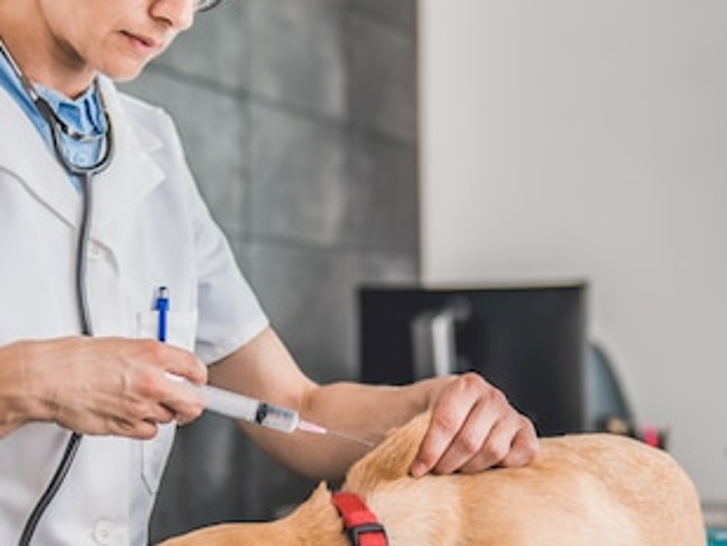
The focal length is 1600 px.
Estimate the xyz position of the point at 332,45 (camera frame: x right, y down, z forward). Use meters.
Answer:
(-0.08, -0.62, 4.38)

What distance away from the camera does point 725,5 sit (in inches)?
190

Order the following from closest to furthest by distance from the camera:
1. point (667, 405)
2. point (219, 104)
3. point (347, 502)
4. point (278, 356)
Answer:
1. point (347, 502)
2. point (278, 356)
3. point (219, 104)
4. point (667, 405)

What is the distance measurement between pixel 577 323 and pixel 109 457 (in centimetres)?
240

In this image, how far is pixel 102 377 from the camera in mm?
1140

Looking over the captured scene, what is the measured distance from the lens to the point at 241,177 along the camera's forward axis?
151 inches

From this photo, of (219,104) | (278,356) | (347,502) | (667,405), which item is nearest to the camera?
(347,502)

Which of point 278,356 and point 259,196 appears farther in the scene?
point 259,196

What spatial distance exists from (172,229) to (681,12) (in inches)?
139

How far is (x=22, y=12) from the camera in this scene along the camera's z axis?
146 centimetres

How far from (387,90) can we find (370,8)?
0.86 ft

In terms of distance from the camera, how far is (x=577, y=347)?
3.70 meters

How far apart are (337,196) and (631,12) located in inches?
45.8

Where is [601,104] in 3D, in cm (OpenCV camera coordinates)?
(73, -51, 491)

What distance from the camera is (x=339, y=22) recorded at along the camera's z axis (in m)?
4.43

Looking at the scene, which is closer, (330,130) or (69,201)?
(69,201)

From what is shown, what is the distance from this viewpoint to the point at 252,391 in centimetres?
170

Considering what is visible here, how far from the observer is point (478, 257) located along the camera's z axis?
504 cm

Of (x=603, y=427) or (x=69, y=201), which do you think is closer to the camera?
(x=69, y=201)

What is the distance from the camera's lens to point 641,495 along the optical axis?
1511 millimetres

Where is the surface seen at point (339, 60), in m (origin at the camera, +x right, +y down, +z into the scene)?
(-0.07, -0.59, 4.43)

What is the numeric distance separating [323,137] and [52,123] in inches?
112

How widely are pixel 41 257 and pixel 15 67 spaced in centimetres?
18
